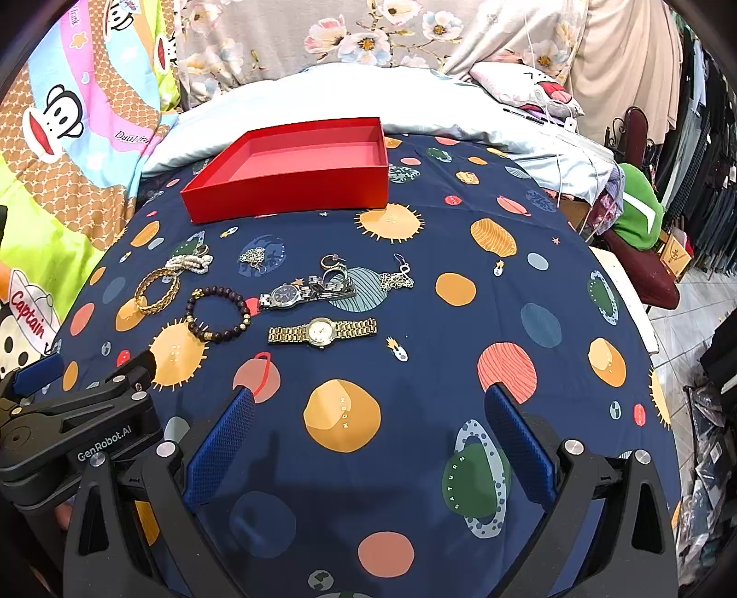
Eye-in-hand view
Of the surface at (178, 147) and the surface at (498, 464), the one farther from the camera is the surface at (178, 147).
For the surface at (265, 270) versus the surface at (250, 483), closer to the camera is the surface at (250, 483).
The depth of the surface at (464, 149) is 426 millimeters.
Seen from the camera, the surface at (455, 395) lies at a depth of 171 millimeters.
The depth of the surface at (386, 93) is 657 millimeters.
The direct distance between the surface at (250, 483) and the surface at (265, 270) works out to 176 millimeters.
